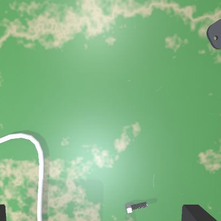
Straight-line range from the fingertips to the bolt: 16 cm.
